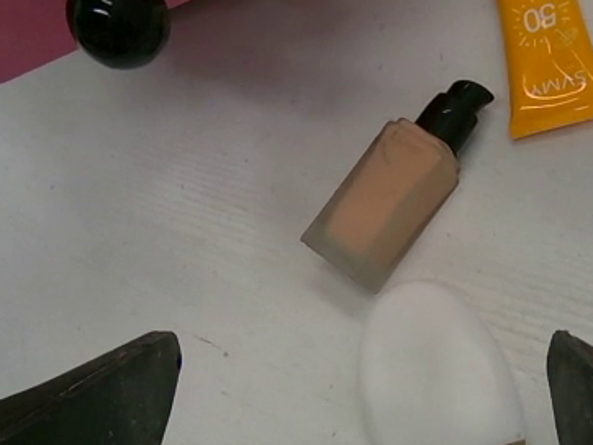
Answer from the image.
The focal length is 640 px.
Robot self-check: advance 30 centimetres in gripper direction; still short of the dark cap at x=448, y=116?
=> no
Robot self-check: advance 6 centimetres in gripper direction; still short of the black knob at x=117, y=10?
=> yes
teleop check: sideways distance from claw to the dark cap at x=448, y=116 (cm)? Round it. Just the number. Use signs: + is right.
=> 3
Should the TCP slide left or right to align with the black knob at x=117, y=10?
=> left
